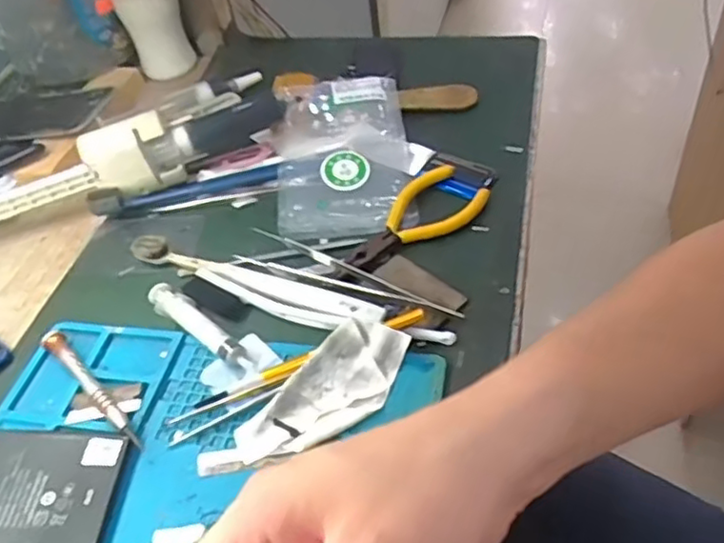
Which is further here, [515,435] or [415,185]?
[415,185]

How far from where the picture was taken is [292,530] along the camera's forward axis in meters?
0.202

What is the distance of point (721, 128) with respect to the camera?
115.3cm

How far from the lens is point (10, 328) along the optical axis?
17.15 inches

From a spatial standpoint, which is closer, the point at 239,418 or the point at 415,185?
the point at 239,418

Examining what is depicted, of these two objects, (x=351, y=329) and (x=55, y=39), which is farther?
(x=55, y=39)

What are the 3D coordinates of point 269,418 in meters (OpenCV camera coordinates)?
(-0.048, 0.078, 0.346)

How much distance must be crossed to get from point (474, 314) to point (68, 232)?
1.006ft

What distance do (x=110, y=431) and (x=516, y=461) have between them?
23.3 centimetres

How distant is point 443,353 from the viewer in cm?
36.5

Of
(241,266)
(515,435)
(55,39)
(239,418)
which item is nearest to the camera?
(515,435)

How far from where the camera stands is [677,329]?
274mm

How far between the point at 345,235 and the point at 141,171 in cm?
15.4

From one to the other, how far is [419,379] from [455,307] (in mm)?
57

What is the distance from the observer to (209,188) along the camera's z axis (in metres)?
0.488

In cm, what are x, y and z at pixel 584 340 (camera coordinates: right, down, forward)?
(8.7, 2.7, 25.1)

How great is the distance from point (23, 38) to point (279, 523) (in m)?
0.531

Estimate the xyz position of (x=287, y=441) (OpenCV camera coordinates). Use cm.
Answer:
(-3.8, 8.8, 33.9)

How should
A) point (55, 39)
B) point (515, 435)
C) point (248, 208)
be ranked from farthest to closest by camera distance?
1. point (55, 39)
2. point (248, 208)
3. point (515, 435)

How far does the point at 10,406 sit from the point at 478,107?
15.26 inches

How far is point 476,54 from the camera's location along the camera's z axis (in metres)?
0.549

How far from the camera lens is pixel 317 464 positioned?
0.212 metres

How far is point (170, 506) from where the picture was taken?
1.070ft
